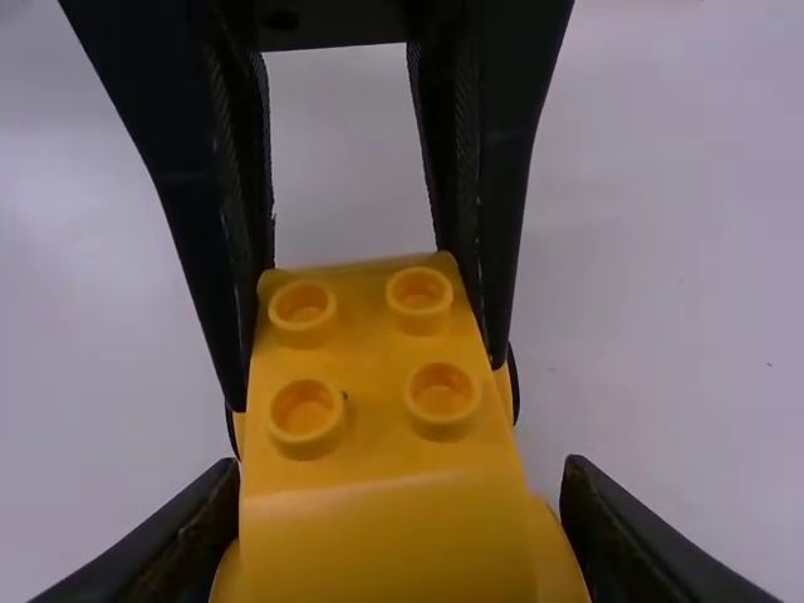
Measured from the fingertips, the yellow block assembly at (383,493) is 3.6 cm away.
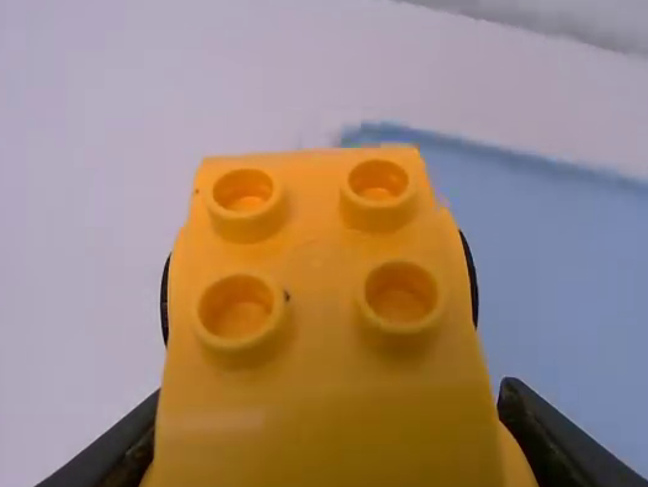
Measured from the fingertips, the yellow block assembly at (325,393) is 4.1 cm away.
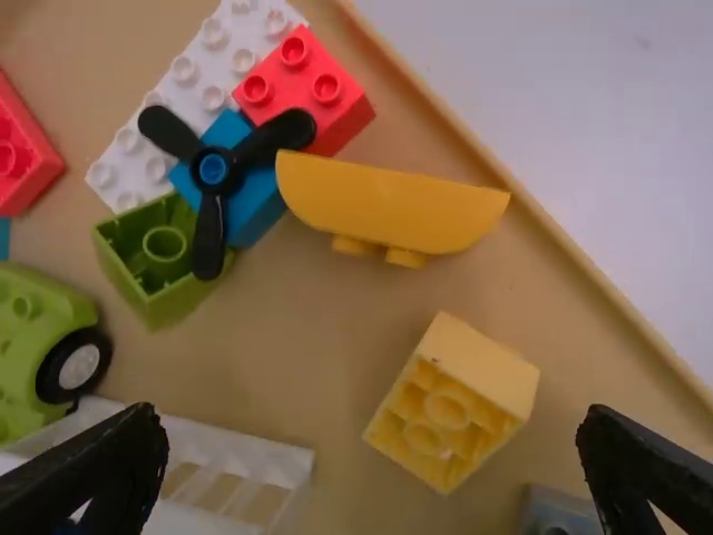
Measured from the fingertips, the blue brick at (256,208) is 7.8 cm away.
